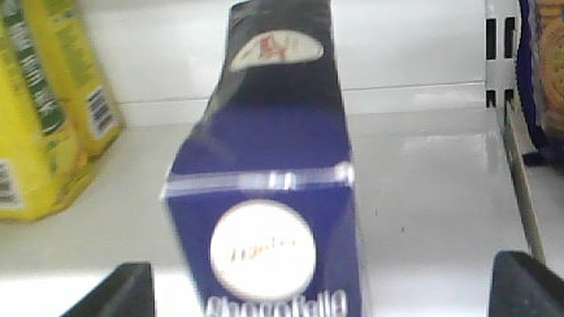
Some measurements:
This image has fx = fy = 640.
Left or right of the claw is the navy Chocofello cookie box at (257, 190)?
left
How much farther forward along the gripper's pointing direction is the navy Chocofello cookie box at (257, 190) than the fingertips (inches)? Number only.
0.8
